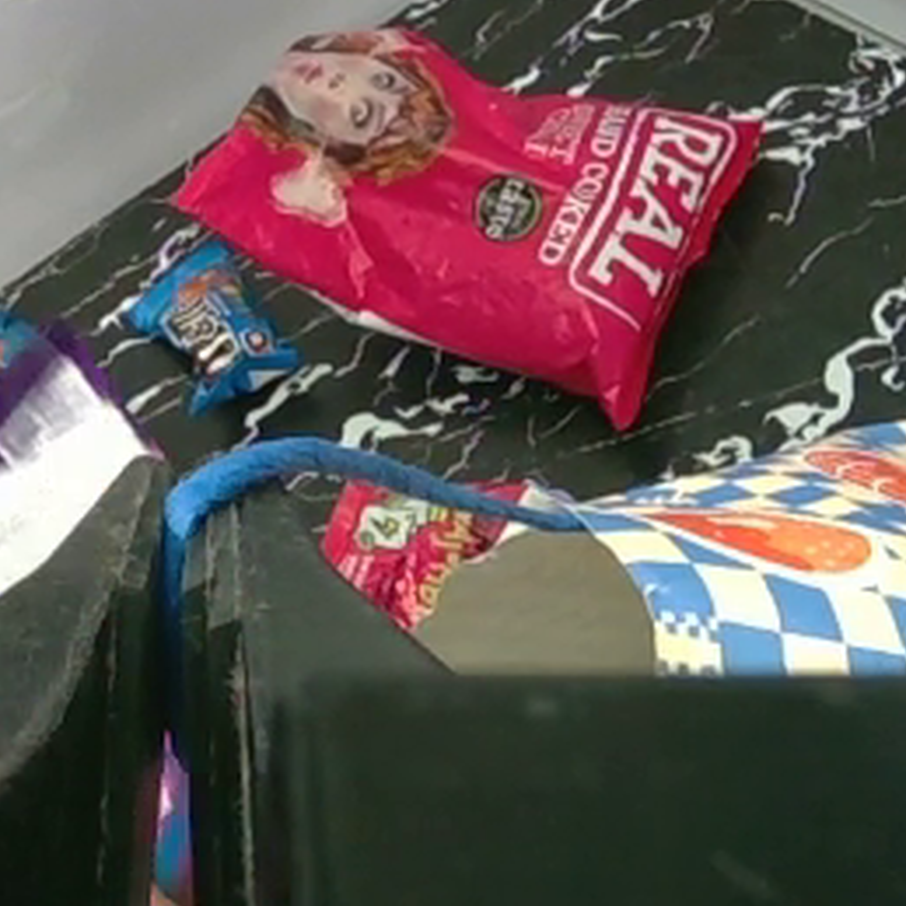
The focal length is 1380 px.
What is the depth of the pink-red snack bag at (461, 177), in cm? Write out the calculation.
Real span ≈ 21.7 cm
Endpoints: (260, 91), (684, 273)
Apparent span = √((684 - 260)² + (273 - 91)²) = 461 px
Depth = focal length · real span / apparent span = 1380 · 21.7 / 461 = 65.0 cm
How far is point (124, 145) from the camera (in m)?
0.853
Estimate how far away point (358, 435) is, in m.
0.666
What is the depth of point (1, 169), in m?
0.826
